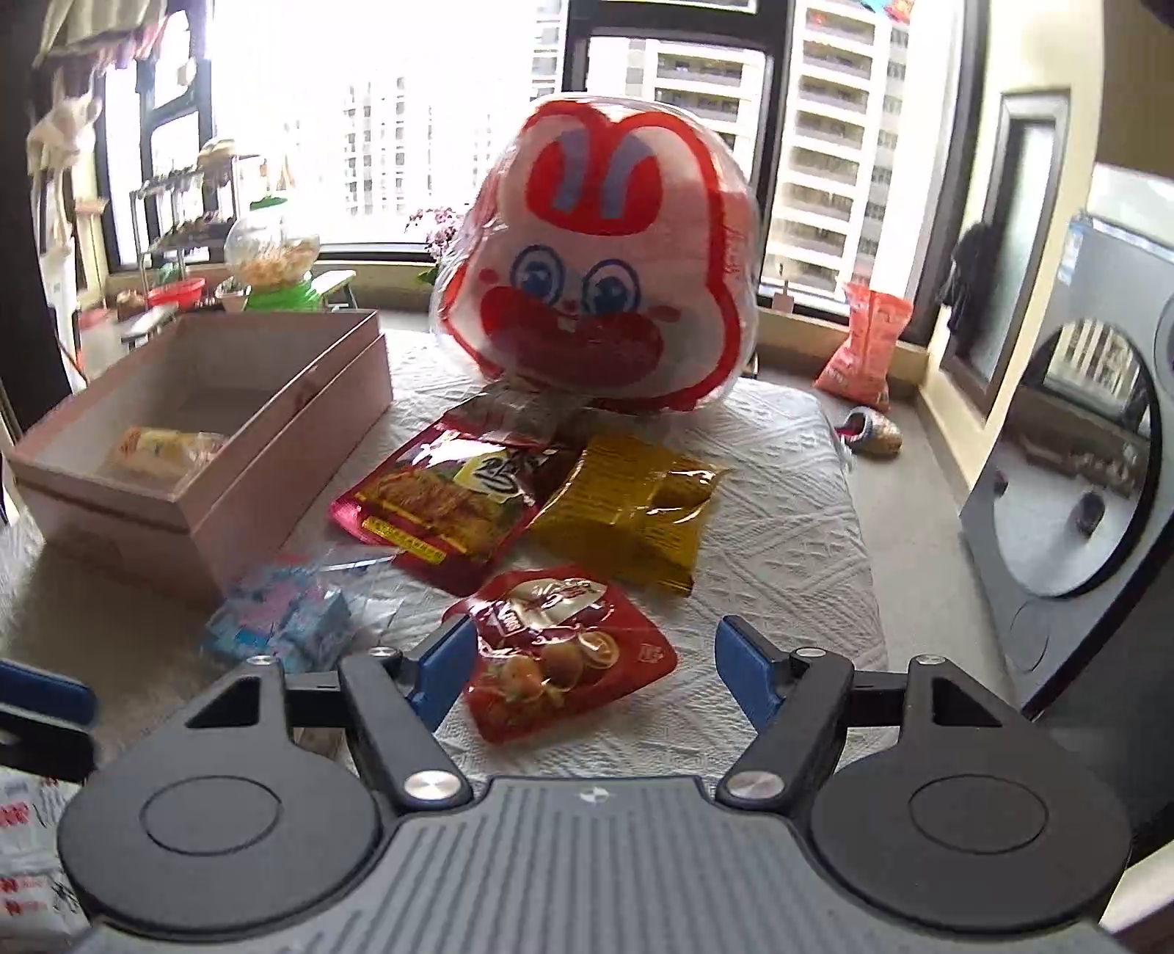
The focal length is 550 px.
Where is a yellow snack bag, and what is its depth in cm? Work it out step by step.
Position in the image: (629, 508)
Edge pixels: (562, 486), (701, 534)
Span in the image = sqrt((701 - 562)^2 + (534 - 486)^2) = 147 px
True span: about 7.0 cm
Depth = focal length * true span / span in the image = 550 * 7.0 / 147 = 26.2 cm
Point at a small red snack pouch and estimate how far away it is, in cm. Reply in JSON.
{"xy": [564, 643], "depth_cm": 19.7}
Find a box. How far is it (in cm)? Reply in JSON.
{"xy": [295, 389], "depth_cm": 24.1}
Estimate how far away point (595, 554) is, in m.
0.25
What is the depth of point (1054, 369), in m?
0.78
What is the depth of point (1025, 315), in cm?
97.4
